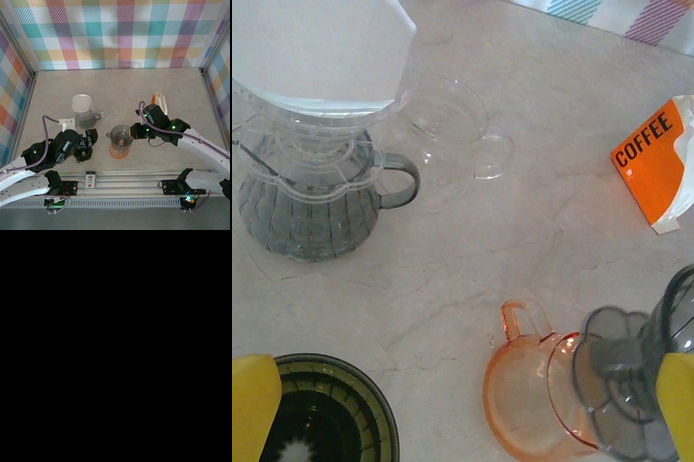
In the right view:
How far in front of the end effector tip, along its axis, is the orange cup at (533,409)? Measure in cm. About 15.6 centimetres.
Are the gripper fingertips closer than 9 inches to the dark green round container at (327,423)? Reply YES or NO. YES.
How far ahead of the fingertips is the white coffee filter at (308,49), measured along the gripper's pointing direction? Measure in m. About 0.134 metres.
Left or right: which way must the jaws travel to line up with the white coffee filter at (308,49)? Left.
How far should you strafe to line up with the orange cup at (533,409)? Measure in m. Right: 0.059 metres.
